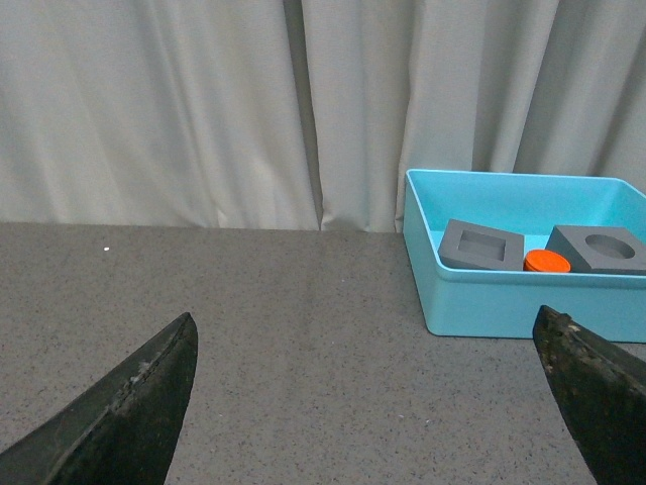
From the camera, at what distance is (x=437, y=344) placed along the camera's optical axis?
44.9 centimetres

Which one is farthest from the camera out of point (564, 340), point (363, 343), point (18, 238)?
point (18, 238)

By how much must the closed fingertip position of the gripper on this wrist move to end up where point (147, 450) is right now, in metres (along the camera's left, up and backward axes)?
(0.044, -0.020, 0.026)

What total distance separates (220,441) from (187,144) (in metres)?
0.401

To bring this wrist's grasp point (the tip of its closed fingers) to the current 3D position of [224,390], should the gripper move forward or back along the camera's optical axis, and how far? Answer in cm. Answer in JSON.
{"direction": "forward", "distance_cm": 29.1}

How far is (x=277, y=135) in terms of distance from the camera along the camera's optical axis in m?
0.553

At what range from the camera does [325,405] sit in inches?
14.99

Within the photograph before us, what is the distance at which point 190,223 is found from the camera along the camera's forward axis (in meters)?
0.639

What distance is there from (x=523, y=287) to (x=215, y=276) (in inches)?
14.67

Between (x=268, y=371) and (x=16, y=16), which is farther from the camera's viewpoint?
(x=16, y=16)

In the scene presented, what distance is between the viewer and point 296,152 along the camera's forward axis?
563 millimetres

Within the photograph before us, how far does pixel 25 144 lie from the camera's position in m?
0.573

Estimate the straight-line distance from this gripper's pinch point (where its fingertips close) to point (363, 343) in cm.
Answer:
35.8

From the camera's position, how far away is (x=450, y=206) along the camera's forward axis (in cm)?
61.8

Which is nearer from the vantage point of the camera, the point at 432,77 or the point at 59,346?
the point at 59,346

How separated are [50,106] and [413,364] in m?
0.573

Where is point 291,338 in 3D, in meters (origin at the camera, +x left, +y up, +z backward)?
(0.035, -0.100, -0.450)

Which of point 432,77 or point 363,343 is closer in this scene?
point 363,343

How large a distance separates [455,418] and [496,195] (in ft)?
1.192

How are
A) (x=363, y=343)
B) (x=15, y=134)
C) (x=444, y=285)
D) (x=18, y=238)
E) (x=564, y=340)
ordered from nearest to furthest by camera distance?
(x=564, y=340) → (x=444, y=285) → (x=363, y=343) → (x=15, y=134) → (x=18, y=238)

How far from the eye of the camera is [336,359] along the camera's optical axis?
428 mm

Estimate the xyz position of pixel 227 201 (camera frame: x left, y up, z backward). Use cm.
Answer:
(14.5, 7.2, -61.3)

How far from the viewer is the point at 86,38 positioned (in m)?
0.491

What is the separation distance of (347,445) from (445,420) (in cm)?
9.5

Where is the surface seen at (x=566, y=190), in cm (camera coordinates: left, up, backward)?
(-36.9, 8.8, -60.4)

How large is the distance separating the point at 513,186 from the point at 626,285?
0.240 metres

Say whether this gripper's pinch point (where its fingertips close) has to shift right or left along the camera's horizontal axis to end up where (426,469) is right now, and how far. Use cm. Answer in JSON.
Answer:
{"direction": "right", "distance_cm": 7.6}
